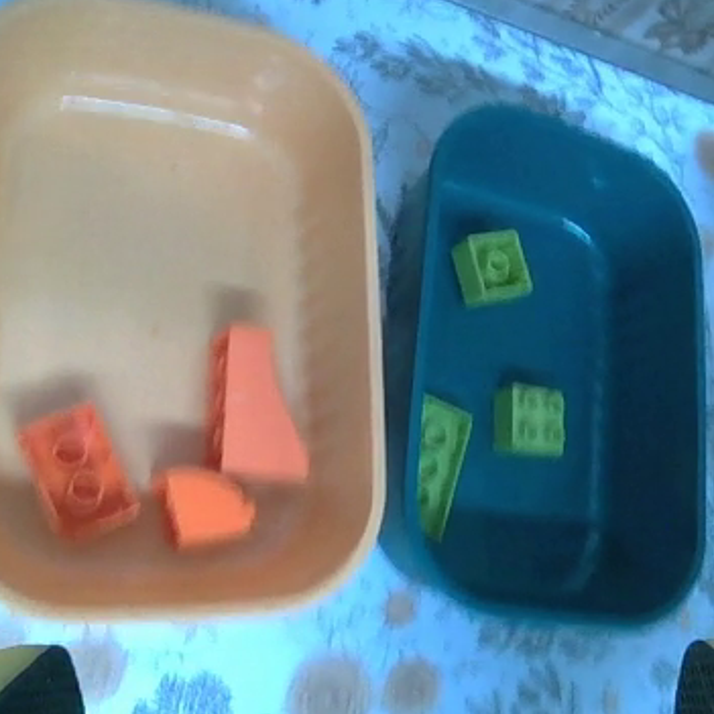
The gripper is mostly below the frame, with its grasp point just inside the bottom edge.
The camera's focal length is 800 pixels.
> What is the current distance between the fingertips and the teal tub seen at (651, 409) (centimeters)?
36.3 centimeters
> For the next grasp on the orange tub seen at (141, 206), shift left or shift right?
left
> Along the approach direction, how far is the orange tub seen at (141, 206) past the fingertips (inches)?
11.6 inches
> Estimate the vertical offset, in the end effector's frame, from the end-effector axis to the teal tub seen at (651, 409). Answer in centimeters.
12.2 centimeters down
